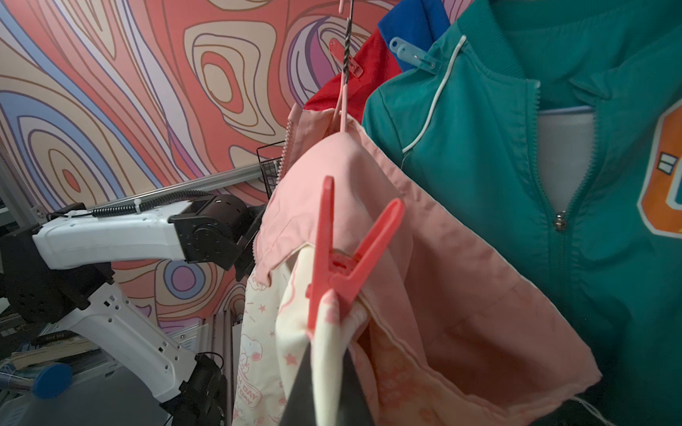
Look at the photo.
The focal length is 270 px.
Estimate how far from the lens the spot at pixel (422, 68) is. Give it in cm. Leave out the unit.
27.5

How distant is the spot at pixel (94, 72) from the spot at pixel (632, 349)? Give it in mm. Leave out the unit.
888

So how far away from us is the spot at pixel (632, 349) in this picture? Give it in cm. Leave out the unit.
27.7

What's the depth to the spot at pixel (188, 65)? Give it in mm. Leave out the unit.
554

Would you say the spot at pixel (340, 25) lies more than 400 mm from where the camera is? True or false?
True.

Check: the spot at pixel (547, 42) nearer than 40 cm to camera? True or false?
True.

